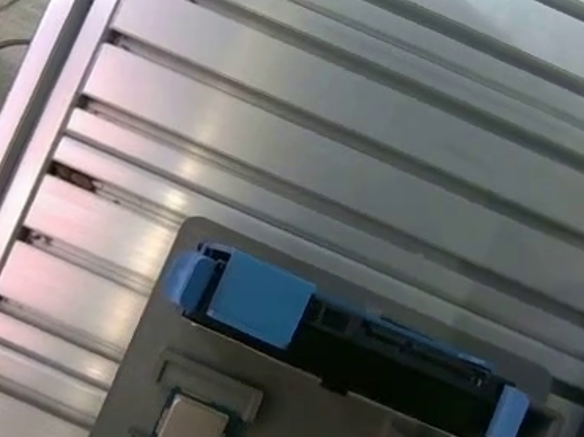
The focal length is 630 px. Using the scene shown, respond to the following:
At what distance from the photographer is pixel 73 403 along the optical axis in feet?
1.066

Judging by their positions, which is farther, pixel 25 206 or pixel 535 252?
pixel 535 252

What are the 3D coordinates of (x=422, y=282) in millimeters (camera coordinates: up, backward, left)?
(-35, -349, -71)

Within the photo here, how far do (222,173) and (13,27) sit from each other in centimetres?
102.6

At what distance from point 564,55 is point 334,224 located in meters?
0.161

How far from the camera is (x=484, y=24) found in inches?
14.39

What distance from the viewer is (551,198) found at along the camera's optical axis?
0.360 metres

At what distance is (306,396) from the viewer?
1.073 ft

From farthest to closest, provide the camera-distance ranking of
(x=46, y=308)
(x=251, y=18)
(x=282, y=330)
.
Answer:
(x=251, y=18), (x=46, y=308), (x=282, y=330)

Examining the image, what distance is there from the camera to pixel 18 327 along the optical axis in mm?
326

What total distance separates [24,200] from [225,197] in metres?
0.111

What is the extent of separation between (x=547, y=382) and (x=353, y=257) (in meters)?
0.124

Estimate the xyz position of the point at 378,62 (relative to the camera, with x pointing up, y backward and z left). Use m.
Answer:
(0.087, -0.358, -0.048)

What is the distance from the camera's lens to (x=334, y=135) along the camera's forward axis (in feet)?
1.161

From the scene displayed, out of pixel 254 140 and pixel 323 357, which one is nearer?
pixel 323 357

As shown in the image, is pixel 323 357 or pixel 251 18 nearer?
pixel 323 357

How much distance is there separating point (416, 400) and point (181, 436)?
0.535 ft

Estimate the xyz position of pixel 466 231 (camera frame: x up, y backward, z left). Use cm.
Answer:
(-0.8, -35.4, -9.6)

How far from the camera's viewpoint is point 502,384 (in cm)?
18.8

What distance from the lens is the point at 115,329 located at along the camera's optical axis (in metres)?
0.331

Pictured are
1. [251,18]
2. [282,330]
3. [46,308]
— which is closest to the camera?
[282,330]

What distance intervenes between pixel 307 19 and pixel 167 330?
0.189 metres

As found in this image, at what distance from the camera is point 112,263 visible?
0.335 m
